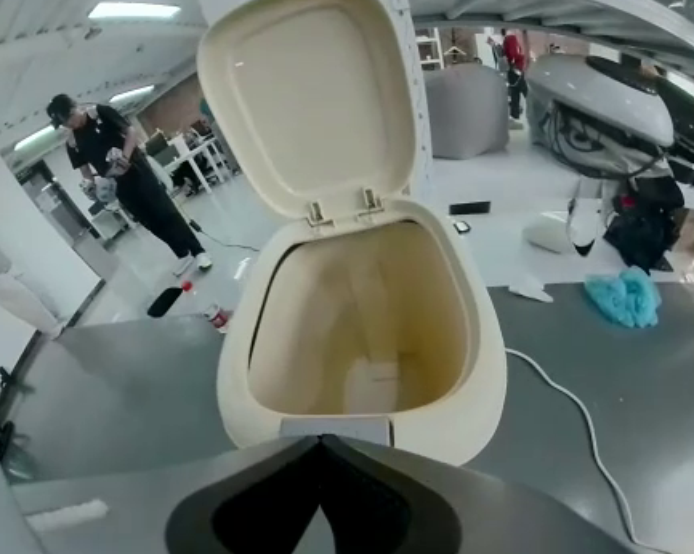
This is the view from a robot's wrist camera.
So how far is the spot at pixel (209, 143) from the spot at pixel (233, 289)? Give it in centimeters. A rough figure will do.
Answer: 366 cm
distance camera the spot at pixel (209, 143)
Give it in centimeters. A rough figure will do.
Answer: 363 cm
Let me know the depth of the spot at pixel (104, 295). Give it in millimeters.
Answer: 2182 mm
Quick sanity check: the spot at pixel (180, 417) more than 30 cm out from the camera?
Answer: Yes
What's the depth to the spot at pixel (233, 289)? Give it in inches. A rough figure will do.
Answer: 56 in
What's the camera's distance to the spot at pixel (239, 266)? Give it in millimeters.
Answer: 1607 mm
